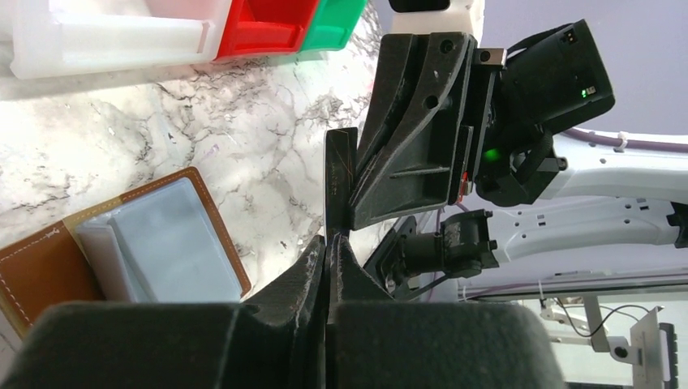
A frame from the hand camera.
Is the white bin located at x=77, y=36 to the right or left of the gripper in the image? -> left
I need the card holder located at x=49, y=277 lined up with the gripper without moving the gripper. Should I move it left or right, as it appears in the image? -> right
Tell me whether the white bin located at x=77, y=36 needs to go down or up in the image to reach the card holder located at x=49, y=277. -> down
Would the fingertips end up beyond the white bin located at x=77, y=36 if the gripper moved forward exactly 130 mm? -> yes
